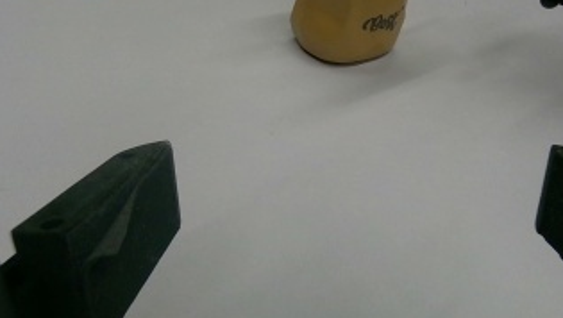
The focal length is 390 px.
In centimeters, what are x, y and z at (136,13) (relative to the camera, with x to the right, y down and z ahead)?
(-11.2, -11.4, 30.9)

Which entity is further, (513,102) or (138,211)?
(513,102)

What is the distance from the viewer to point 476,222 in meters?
0.179

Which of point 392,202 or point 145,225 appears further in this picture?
point 392,202

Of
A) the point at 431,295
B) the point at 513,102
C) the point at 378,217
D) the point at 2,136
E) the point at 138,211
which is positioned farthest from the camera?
the point at 513,102

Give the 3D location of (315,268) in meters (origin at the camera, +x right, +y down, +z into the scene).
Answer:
(0.014, 0.044, 0.157)

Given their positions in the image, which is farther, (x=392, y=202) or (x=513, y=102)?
(x=513, y=102)

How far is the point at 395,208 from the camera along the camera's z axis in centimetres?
18.2

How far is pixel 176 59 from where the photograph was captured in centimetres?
26.5

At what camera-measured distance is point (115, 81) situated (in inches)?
9.49

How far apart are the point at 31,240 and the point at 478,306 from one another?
0.151 meters

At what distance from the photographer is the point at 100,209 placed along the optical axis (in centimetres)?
6.6

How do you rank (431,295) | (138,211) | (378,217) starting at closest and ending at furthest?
(138,211) < (431,295) < (378,217)

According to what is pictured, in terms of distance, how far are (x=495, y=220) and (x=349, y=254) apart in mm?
78

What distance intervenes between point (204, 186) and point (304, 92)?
0.098 meters

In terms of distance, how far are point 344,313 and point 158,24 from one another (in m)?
0.251

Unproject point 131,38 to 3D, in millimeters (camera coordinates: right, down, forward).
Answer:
(-105, -86, 281)

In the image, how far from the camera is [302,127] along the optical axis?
8.73 inches

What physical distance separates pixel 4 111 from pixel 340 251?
187mm

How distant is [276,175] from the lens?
0.193 meters

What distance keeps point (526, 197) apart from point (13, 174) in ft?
0.810

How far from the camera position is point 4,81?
0.233 meters

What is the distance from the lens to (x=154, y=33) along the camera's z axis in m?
0.289
